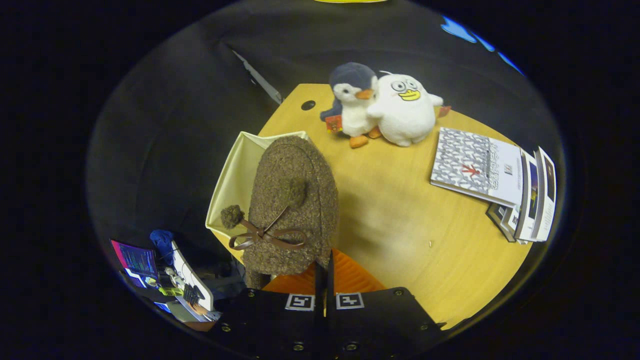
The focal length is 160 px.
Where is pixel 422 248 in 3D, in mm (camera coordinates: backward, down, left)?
(-289, 154, -210)

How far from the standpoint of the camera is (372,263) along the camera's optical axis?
0.32 metres

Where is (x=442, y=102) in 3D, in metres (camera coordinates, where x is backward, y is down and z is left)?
(-0.259, -0.224, -0.272)

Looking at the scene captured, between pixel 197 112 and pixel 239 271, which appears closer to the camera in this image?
pixel 197 112

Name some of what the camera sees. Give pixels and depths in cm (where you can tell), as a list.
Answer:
- grey-and-white penguin (352, 100): 27.1 cm
- laptop (135, 260)
- white duck (405, 110): 26.3 cm
- cream storage box (232, 180): 34.8 cm
- wooden table (400, 225): 32.3 cm
- brown fuzzy shoe (292, 200): 12.2 cm

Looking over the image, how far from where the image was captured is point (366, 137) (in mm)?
384

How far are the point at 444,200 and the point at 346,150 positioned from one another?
0.940 ft

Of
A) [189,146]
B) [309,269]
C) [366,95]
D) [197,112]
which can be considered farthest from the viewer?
[189,146]

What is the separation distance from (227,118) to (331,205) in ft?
2.91

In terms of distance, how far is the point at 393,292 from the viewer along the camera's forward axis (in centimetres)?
6.4

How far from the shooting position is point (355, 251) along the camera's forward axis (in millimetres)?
341

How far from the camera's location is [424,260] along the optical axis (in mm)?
277

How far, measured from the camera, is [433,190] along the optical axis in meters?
0.32

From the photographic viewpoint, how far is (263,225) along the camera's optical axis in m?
0.12

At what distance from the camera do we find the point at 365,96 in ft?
0.84

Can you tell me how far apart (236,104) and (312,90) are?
1.470 feet

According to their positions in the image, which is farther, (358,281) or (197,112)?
(197,112)

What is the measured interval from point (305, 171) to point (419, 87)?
0.33 meters
